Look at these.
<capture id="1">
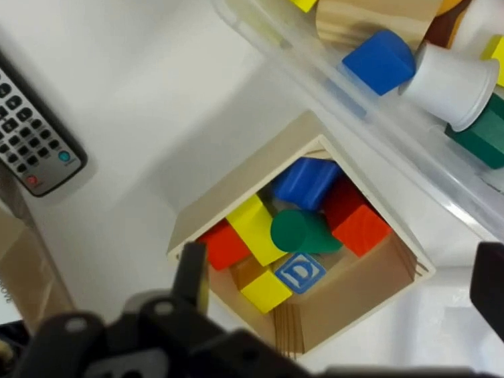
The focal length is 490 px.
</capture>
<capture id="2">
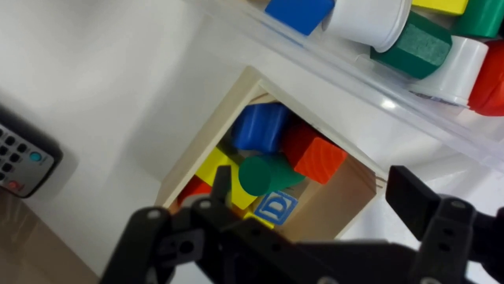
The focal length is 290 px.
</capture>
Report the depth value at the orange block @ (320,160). The depth is 18.8 centimetres.
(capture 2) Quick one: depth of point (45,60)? That's 20.7 centimetres.
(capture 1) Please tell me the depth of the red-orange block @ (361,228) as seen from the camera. 30.1 centimetres.
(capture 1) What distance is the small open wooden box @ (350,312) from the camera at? About 35.0 centimetres from the camera.
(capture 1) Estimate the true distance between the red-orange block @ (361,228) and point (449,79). roughly 11.1 centimetres
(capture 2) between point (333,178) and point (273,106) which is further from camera The farther one is point (333,178).
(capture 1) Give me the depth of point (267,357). Close to 9.0 centimetres.
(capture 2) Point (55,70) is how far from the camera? It's 21.1 centimetres away.
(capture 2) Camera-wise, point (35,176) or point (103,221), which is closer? Point (35,176), I think.
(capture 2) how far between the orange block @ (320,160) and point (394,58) It's about 10.6 centimetres.
